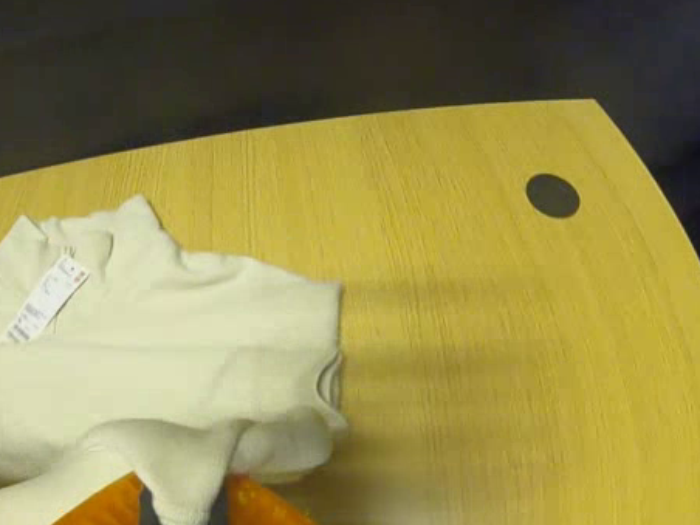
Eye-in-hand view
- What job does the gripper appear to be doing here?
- Handling or folding a garment.
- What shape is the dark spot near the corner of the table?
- Round.
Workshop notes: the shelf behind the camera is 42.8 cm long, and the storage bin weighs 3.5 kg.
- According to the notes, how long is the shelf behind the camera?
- The shelf behind the camera is 42.8 cm long.
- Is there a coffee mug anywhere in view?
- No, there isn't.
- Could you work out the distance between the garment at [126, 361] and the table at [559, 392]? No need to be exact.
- 382 mm
